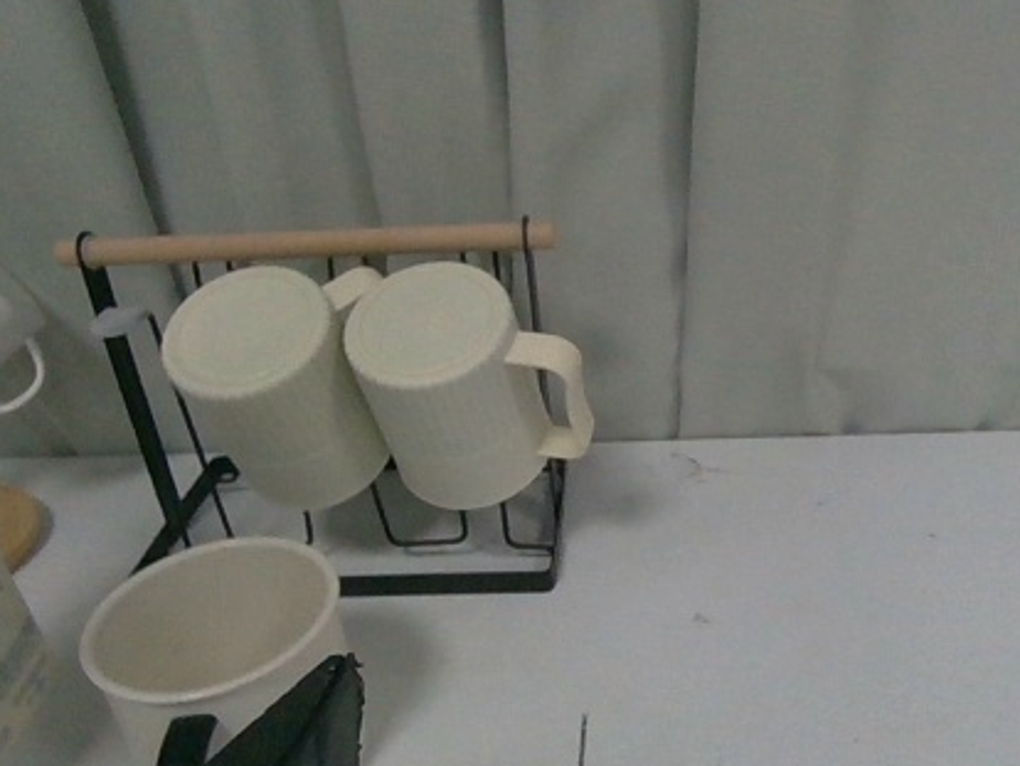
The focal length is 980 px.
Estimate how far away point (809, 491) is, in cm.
59.1
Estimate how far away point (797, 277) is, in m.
0.56
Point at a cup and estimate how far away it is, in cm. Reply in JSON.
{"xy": [447, 365], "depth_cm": 41.6}
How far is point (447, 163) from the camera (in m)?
0.51
